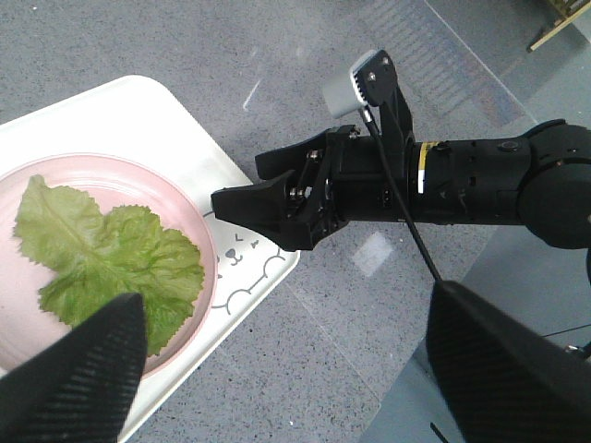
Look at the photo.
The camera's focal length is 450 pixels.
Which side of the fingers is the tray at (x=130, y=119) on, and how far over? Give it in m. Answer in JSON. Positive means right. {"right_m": -0.148}
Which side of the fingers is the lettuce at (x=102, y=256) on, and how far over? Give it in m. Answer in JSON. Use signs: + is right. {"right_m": -0.142}
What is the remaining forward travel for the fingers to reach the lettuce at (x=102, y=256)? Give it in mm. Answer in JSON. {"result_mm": 225}
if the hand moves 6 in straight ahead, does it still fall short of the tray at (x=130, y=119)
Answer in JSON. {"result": true}
